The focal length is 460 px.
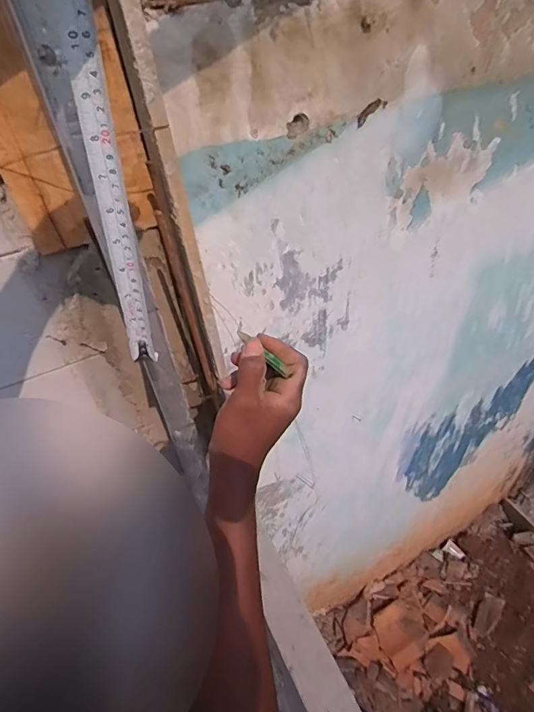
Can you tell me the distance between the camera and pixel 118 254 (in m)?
0.364

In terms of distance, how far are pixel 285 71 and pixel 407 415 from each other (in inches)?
46.74

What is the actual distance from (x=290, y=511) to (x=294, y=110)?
4.382 ft

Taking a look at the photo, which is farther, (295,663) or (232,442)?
(295,663)

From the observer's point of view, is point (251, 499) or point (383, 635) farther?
point (383, 635)

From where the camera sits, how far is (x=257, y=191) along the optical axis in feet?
2.631

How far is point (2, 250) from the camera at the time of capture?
59.2cm

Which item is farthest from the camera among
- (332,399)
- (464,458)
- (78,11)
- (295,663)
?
(464,458)

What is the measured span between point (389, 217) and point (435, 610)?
2342mm

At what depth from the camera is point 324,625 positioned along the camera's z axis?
2443mm

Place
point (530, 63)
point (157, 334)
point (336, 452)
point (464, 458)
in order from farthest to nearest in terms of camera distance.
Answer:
point (464, 458) > point (336, 452) > point (530, 63) > point (157, 334)

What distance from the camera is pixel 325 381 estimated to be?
4.048 ft

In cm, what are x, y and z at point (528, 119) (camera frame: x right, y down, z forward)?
(58.3, -52.7, 101.7)

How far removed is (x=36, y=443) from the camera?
777 millimetres

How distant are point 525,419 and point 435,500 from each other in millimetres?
621

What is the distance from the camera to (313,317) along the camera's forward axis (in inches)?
42.08

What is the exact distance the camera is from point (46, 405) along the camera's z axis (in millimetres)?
769

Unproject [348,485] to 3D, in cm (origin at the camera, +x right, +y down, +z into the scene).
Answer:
(31.0, 48.8, 172.3)

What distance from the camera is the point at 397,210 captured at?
0.991 m

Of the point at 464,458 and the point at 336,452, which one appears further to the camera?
the point at 464,458

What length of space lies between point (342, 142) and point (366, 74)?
11.0cm

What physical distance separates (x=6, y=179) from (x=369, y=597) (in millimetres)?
2662

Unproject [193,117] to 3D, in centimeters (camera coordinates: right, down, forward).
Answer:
(-10.9, -35.4, 67.7)
